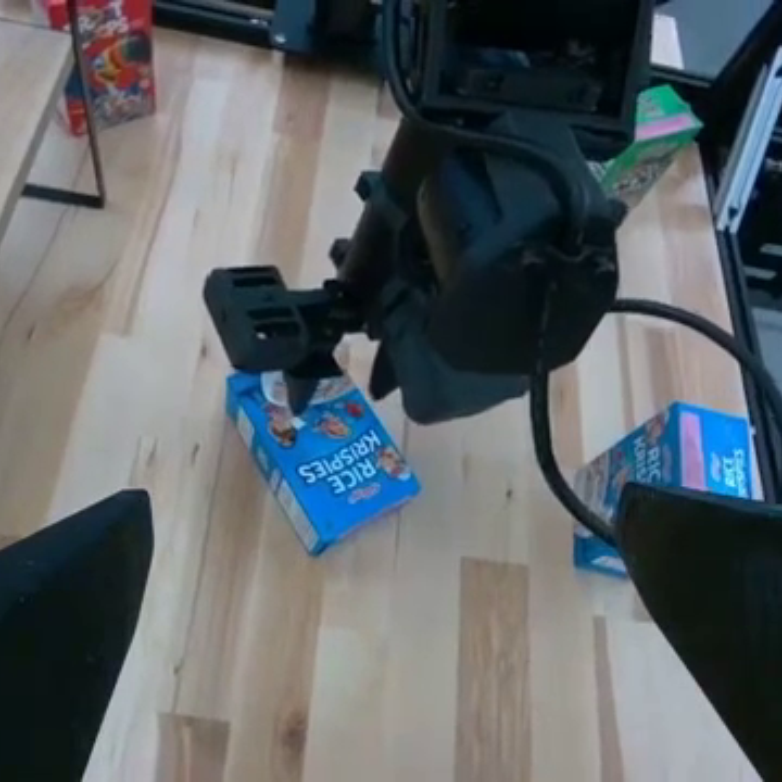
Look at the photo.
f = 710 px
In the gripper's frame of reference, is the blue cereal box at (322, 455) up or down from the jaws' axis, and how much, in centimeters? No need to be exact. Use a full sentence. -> The TCP, moving up or down in the gripper's frame to center on the blue cereal box at (322, 455), needs to go 13cm down.
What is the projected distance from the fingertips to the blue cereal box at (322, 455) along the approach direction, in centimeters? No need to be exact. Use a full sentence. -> In the gripper's forward direction, the gap from the tips to the blue cereal box at (322, 455) measures 30cm.
